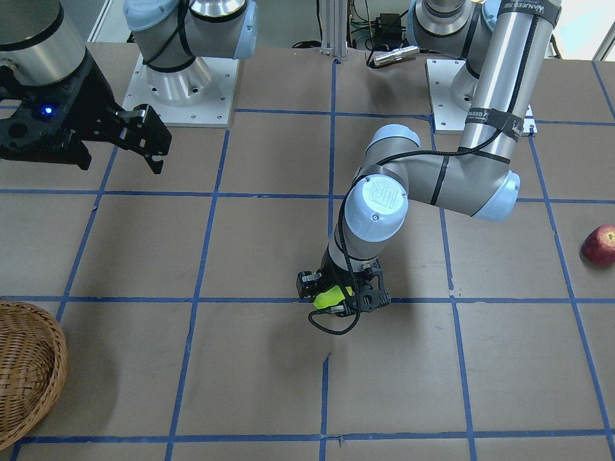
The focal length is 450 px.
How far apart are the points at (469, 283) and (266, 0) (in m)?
2.099
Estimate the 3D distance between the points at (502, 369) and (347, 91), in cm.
75.3
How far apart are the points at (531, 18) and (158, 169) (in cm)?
50.9
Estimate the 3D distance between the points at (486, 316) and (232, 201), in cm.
57.3
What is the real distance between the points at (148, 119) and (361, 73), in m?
0.768
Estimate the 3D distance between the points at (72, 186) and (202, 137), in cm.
28.9
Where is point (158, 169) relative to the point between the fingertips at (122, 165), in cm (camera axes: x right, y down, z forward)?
4.9, 0.7, -0.7
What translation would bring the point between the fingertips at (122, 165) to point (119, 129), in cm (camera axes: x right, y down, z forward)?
3.9, -2.8, -7.8
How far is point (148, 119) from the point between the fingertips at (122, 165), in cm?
11.6
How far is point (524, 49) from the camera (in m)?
0.573
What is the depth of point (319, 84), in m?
1.139
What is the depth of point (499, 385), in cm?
79.3
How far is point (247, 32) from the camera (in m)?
0.912
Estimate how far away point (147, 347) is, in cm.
79.5
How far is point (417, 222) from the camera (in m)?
0.949
